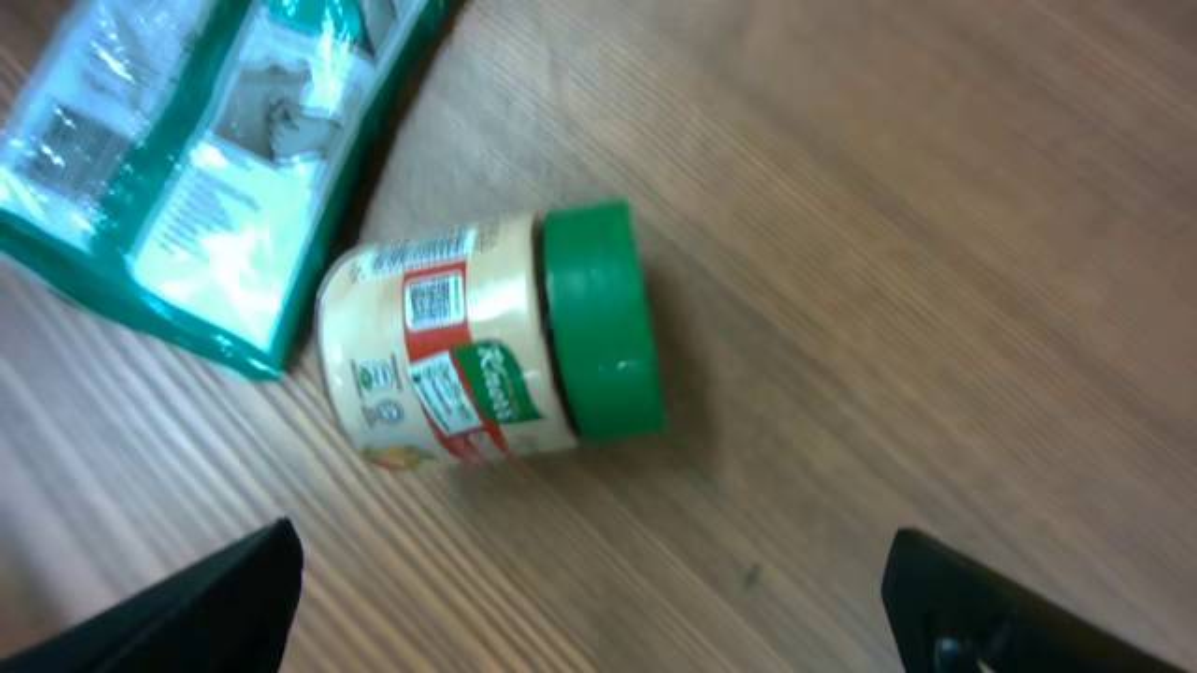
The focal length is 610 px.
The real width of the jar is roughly 8.1 cm.
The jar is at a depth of 14.8 cm.
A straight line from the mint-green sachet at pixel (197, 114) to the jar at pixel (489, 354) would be 16.2 cm long.
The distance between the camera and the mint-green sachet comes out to 21.8 cm.
